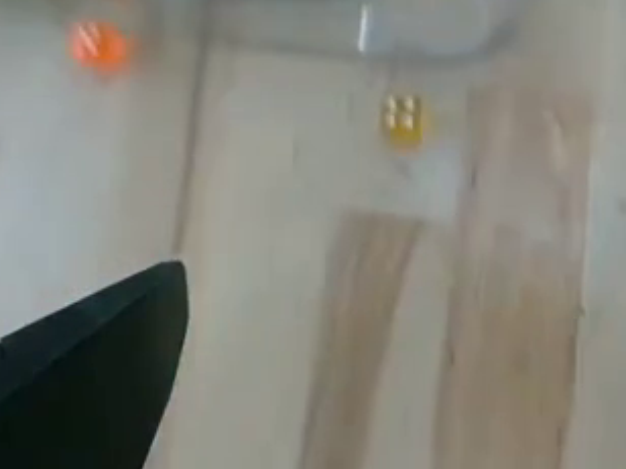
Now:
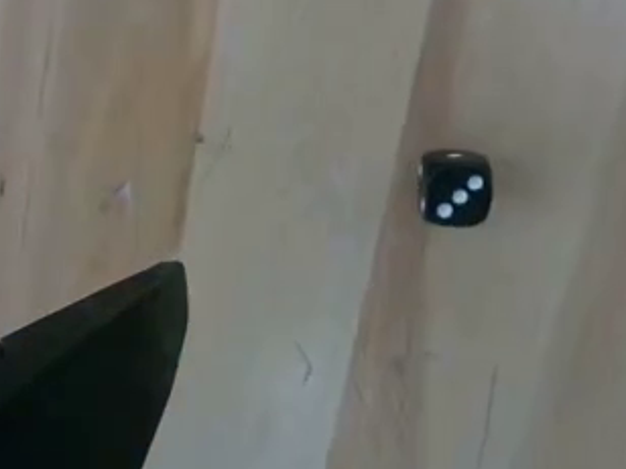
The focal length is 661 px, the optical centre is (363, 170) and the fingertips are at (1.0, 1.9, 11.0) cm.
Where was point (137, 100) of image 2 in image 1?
[538, 290]
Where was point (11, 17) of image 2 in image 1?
[459, 245]
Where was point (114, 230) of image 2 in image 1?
[524, 384]
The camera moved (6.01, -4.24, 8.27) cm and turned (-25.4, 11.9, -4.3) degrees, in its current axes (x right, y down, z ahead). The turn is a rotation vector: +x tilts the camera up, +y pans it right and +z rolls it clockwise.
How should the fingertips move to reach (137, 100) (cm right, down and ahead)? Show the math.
In image 1: (538, 290)
Lens distortion: small
Without the rotation = (538, 290) rotated by (25.4, -11.9, 4.3) degrees = (398, -1)
Parallax in x = 398 - 137 = 261 px
Pixels from centre = 398 - 363 = 35 px
Depth = (focal length * move right - pixels from centre * move ahead) / parallax = (661 * 6.01 - 35 * 8.27) / 261 = (3972.61 - 289.45) / 261 = 3683.16 / 261 = 14.1 cm
Right of the camera = (x - centre x) * depth / focal length = (137 - 363) * 14.1 / 661 = -4.8 cm
Down from the camera = (y - centre y) * depth / focal length = (100 - 170) * 14.1 / 661 = -1.5 cm
Offset = (right, down, depth) - fingertips = (-4.8, -1.5, 14.1) - (1.0, 1.9, 11.0) = (-5.8, -3.4, 3.1) cm
Between the fingers? no
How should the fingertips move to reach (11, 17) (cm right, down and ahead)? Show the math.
In image 1: (459, 245)
Lens distortion: small
Without the rotation = (459, 245) rotated by (25.4, -11.9, 4.3) degrees = (326, -55)
Parallax in x = 326 - 11 = 315 px
Pixels from centre = 326 - 363 = -37 px
Depth = (focal length * move right - pixels from centre * move ahead) / parallax = (661 * 6.01 - (-37) * 8.27) / 315 = (3972.61 - (-305.99)) / 315 = 4278.6 / 315 = 13.6 cm
Right of the camera = (x - centre x) * depth / focal length = (11 - 363) * 13.6 / 661 = -7.2 cm
Down from the camera = (y - centre y) * depth / focal length = (17 - 170) * 13.6 / 661 = -3.1 cm
Offset = (right, down, depth) - fingertips = (-7.2, -3.1, 13.6) - (1.0, 1.9, 11.0) = (-8.2, -5.0, 2.6) cm
Between the fingers? no
